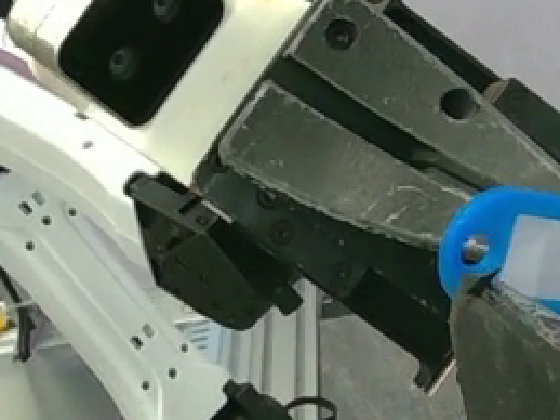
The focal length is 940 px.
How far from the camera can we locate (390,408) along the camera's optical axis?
0.746 metres

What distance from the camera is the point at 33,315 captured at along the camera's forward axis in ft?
3.062

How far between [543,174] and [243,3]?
0.295 feet

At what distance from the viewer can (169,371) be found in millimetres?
570

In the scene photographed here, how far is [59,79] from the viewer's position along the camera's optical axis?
219 millimetres

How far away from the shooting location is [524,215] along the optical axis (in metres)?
0.192

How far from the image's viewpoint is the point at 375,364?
2.587ft

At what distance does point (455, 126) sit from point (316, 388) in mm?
594

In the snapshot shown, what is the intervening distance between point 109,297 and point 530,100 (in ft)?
1.208

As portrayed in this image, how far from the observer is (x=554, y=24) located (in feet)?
2.507

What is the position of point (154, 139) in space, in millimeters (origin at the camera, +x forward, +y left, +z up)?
(240, 33, 18)

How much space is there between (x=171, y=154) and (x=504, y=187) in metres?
0.086

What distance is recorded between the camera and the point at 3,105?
44.3cm

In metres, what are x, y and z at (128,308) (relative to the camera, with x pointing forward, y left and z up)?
(0.565, 0.093, -0.060)

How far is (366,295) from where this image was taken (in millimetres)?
246

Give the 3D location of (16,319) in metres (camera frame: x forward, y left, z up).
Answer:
(0.931, 0.267, -0.110)

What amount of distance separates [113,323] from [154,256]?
17.7 cm
